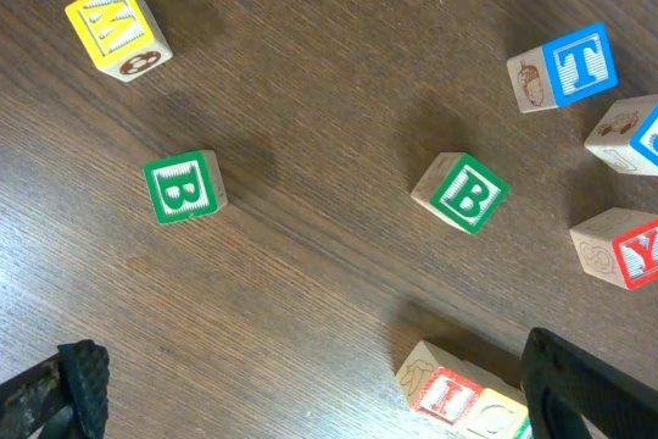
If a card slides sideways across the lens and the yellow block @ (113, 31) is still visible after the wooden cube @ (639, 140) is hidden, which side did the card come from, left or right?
right
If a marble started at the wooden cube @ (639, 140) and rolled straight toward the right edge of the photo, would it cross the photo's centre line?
no
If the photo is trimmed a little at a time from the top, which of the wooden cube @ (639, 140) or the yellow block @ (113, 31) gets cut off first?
the yellow block
